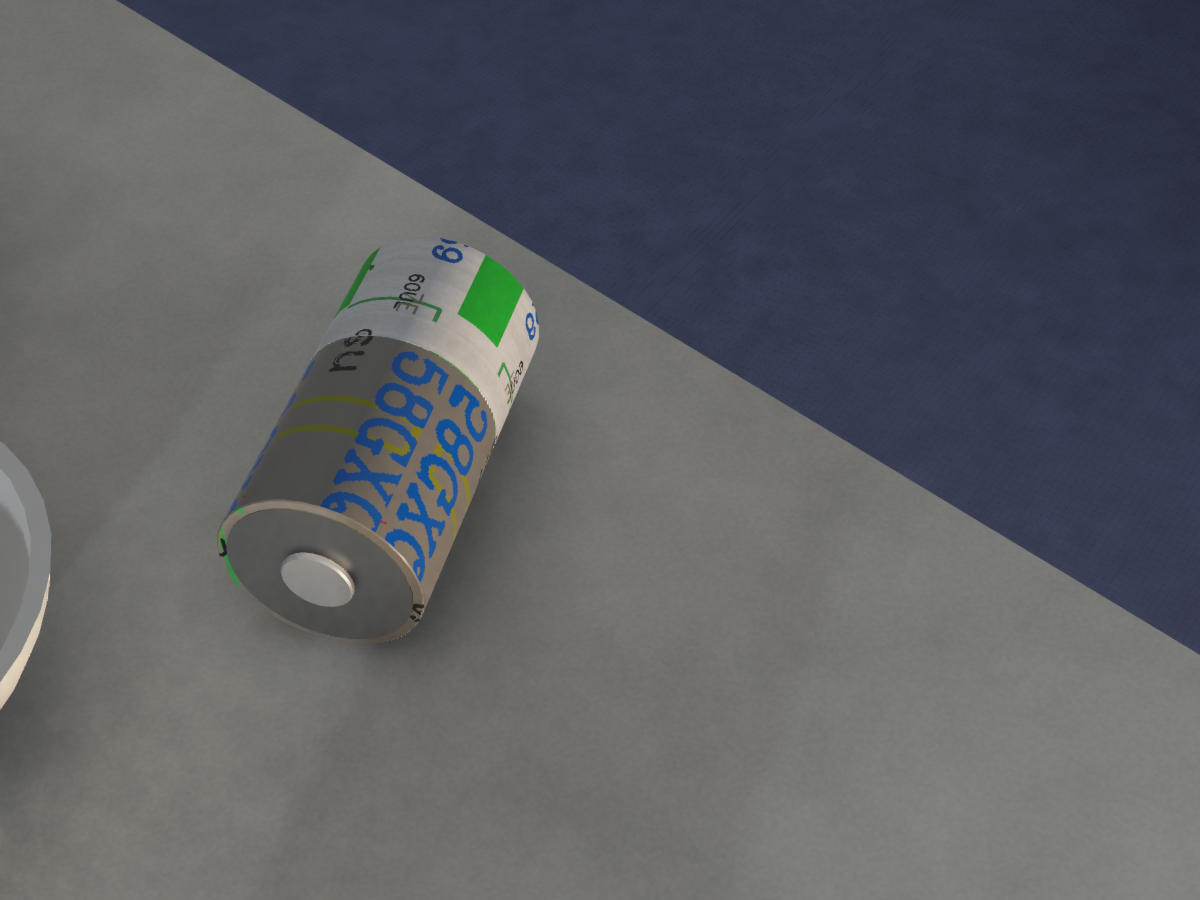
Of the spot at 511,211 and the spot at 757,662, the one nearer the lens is the spot at 757,662.
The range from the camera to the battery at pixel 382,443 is 10.2 in.
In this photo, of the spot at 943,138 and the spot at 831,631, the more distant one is the spot at 943,138.
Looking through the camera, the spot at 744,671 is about 10.5 in away.
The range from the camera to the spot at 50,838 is 9.8 in.
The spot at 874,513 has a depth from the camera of 11.3 in.
